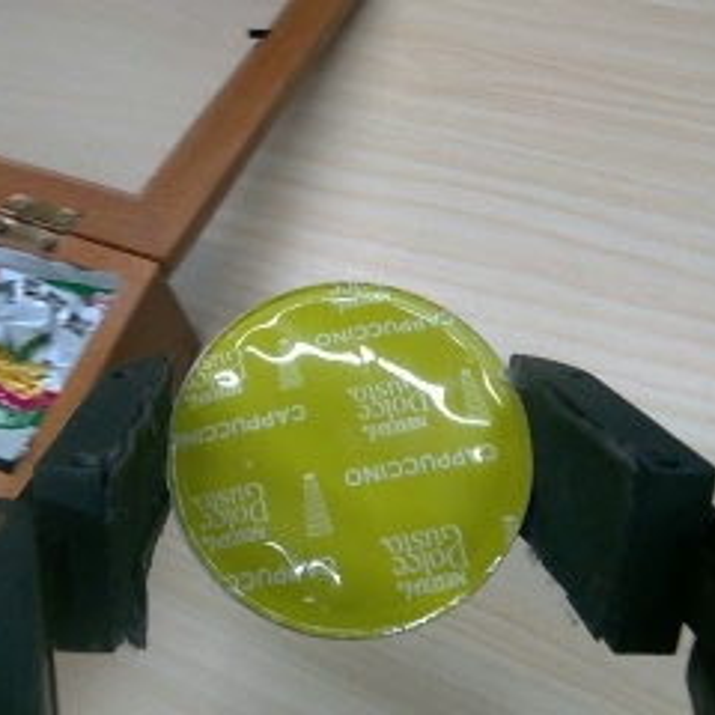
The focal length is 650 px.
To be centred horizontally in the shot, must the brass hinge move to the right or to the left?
right

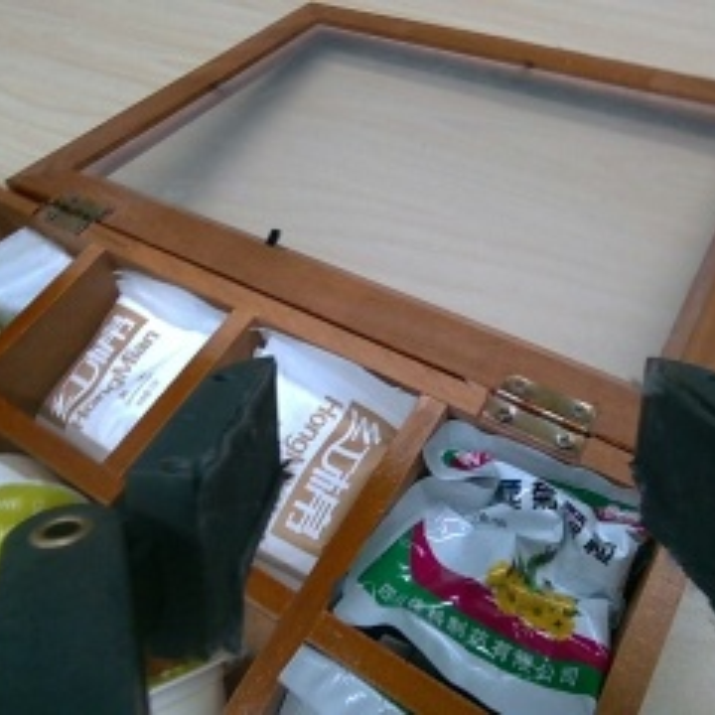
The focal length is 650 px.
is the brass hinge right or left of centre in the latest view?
right

